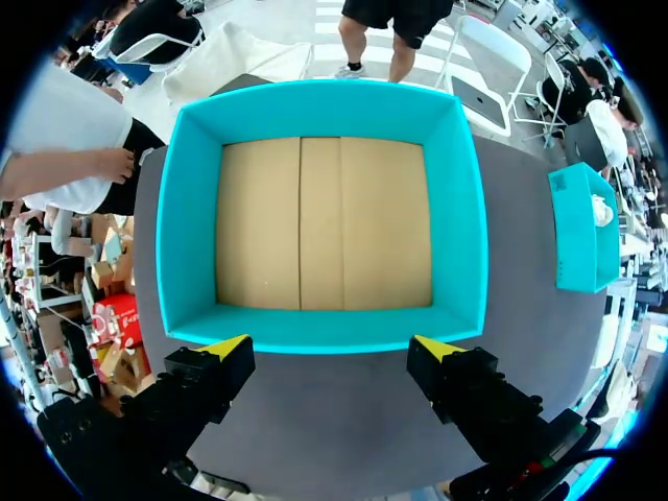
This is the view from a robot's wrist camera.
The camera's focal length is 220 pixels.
Looking through the camera, the spot at 240,231 is about 33 centimetres away.
The Euclidean distance from the spot at 240,231 to the spot at 433,283 measures 32 centimetres.
In the real scene, the spot at 240,302 and the spot at 160,242 are separated by 17 centimetres, point to point.
The depth at the spot at 240,302 is 33 centimetres.
In camera coordinates, the spot at 472,194 has a depth of 21 centimetres.
